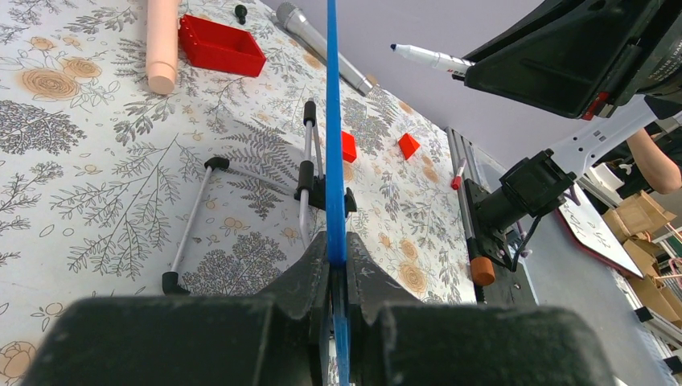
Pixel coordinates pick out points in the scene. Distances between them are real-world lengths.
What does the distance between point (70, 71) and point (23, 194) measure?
5.91 inches

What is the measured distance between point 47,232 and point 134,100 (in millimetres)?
168

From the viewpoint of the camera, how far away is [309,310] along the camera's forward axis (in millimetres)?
67

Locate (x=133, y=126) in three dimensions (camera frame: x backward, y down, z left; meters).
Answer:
(-0.326, -0.067, 0.198)

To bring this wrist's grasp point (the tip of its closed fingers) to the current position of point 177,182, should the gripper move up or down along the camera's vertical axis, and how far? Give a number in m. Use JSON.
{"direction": "up", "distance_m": 0.032}

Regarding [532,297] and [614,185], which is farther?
[614,185]

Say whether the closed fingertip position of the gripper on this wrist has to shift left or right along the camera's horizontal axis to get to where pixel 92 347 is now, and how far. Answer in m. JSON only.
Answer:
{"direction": "left", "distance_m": 0.020}

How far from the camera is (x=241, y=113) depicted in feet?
1.41

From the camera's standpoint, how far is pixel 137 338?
0.03 metres

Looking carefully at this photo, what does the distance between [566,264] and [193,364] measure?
83.9 cm

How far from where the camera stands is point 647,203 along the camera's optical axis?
261.4 cm

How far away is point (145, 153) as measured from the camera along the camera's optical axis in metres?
0.31

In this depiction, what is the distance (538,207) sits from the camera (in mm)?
532

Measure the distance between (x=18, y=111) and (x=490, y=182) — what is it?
76.4cm

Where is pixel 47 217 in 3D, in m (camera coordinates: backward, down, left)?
(-0.236, 0.014, 0.204)

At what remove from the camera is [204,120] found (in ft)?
1.26

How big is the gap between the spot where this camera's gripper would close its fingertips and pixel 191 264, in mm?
174

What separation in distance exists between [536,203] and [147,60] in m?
0.55

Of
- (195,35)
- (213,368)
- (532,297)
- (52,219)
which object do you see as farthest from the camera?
(532,297)

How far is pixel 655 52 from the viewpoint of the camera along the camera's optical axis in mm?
203

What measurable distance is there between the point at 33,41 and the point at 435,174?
1.863 feet

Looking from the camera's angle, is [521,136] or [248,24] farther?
[521,136]

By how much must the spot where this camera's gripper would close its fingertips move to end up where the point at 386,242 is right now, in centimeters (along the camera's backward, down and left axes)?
(-28.0, 3.8, -5.6)

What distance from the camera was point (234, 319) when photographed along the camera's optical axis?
0.03 metres

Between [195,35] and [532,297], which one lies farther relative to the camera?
[532,297]

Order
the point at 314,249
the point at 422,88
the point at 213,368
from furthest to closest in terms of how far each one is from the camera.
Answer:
the point at 422,88
the point at 314,249
the point at 213,368

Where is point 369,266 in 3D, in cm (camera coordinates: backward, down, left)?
(-10.1, 2.0, -0.8)
